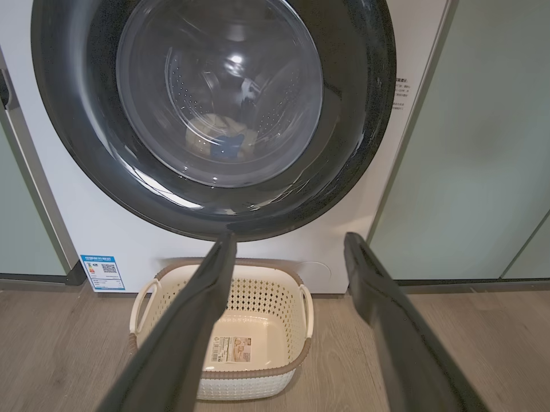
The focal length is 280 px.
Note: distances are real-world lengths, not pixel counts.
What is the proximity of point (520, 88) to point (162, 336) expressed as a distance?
58.3 centimetres

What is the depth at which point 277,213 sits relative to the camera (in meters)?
0.48

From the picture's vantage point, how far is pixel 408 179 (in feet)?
1.64

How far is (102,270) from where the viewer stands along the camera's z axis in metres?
0.61

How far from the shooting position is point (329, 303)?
0.70 metres

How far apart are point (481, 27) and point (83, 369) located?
887 mm

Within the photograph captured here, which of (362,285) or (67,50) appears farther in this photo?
(67,50)

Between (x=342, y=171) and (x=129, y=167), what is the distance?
1.089 ft

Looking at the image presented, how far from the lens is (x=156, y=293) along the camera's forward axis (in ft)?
1.78

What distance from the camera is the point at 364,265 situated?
7.9cm

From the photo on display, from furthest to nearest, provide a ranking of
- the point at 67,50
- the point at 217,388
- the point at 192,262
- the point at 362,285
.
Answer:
1. the point at 192,262
2. the point at 217,388
3. the point at 67,50
4. the point at 362,285

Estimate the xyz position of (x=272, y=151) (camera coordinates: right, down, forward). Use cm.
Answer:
(-0.3, -9.1, 47.2)

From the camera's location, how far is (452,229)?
58.4 centimetres

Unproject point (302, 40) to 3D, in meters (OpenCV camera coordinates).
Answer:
(0.036, -0.220, 0.365)

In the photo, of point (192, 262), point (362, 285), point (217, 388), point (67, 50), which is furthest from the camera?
point (192, 262)

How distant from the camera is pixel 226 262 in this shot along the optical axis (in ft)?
0.29

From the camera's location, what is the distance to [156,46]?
0.39 meters

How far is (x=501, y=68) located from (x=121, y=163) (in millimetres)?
598

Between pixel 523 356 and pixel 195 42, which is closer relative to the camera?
pixel 195 42

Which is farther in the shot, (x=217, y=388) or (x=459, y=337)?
(x=459, y=337)

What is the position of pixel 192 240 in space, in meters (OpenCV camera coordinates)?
(-0.162, 0.069, 0.567)

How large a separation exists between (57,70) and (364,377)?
713 mm

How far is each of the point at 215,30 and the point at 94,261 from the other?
50.6 centimetres
